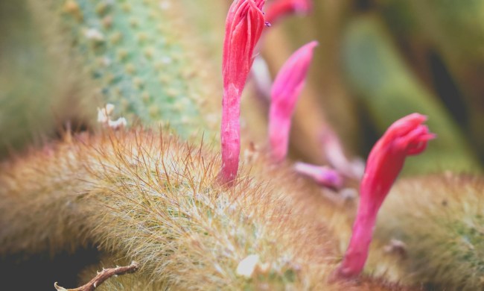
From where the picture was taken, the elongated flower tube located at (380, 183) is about 23.8 centimeters away.
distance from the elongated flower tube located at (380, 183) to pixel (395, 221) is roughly 4.0 centimeters
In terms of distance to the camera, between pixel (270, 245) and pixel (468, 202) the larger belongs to pixel (468, 202).
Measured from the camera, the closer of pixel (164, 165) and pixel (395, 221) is pixel (164, 165).
